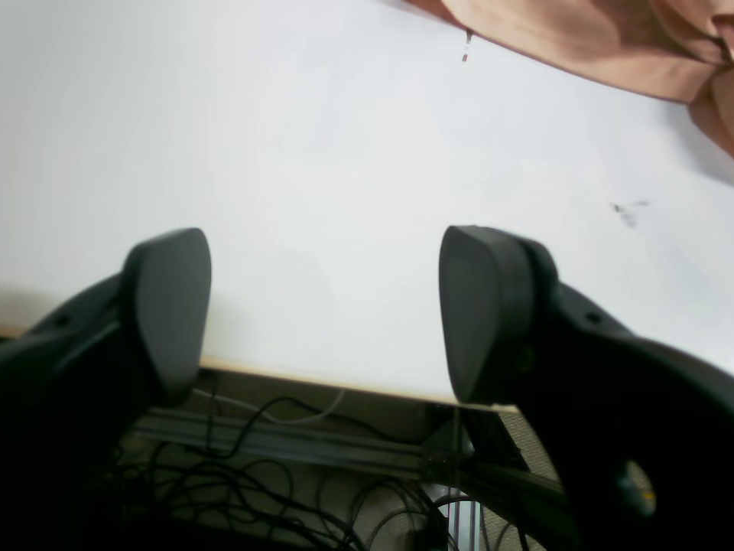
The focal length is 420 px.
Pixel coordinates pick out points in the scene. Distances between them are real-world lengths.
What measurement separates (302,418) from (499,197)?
0.78 meters

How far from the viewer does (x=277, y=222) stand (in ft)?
0.60

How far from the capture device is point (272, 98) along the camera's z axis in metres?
0.20

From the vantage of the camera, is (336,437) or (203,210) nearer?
(203,210)

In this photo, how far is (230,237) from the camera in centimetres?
18.0

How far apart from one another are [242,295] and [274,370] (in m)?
0.04

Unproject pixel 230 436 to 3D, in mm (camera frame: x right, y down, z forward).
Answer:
(-289, 340, 853)

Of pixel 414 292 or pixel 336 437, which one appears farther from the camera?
pixel 336 437

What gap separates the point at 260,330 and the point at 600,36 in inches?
8.39

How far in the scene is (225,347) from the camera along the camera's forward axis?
0.17 m

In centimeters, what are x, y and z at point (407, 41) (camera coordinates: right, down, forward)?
(2.0, -11.9, 21.5)

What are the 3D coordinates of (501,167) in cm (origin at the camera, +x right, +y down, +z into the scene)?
(6.2, -5.0, 19.9)

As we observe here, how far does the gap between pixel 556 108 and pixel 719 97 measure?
6.9 cm

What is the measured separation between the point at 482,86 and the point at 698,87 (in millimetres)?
102

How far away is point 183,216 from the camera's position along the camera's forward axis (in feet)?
0.60

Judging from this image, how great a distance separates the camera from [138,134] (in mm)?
195

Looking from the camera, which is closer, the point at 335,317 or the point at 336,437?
the point at 335,317

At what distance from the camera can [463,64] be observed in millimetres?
213

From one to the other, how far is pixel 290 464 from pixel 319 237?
0.80 m

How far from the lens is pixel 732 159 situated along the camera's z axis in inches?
8.46

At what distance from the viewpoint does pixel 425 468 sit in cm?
84.5
